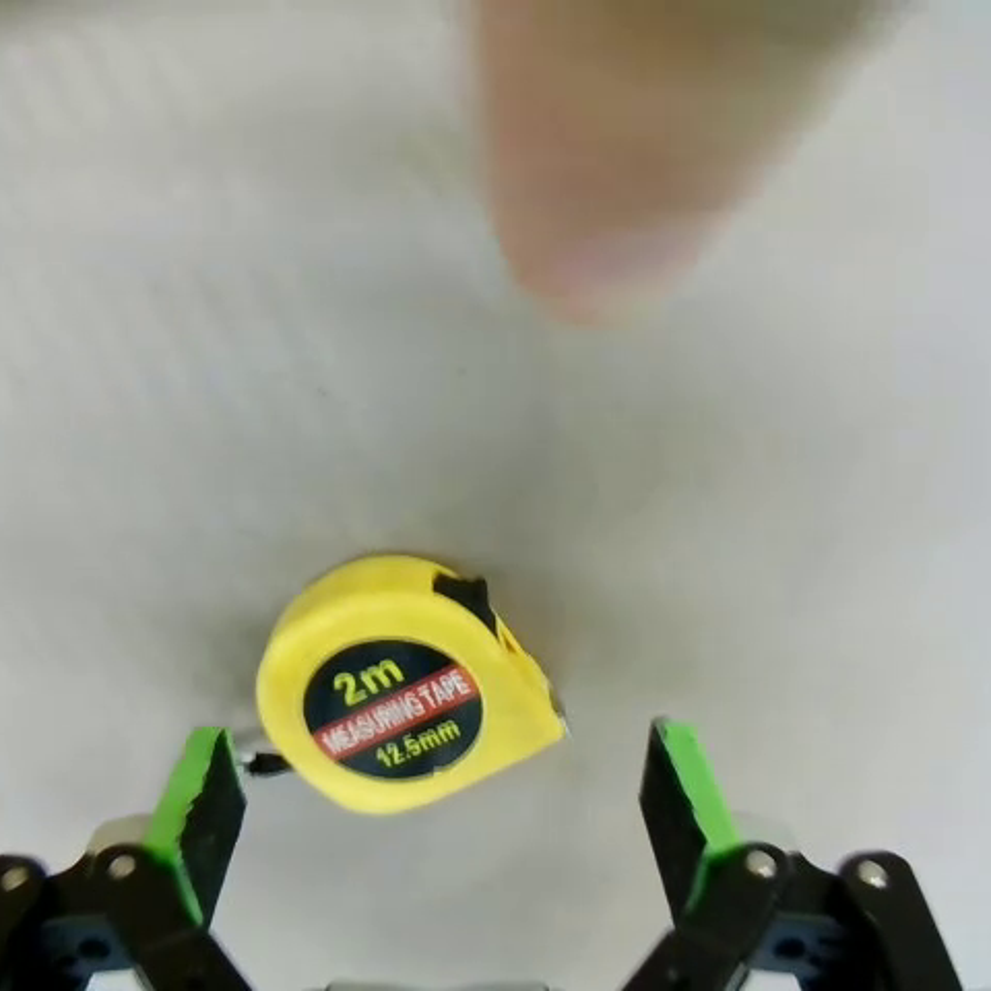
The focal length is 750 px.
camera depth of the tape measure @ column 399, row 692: 156mm
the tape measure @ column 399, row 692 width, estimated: 58mm
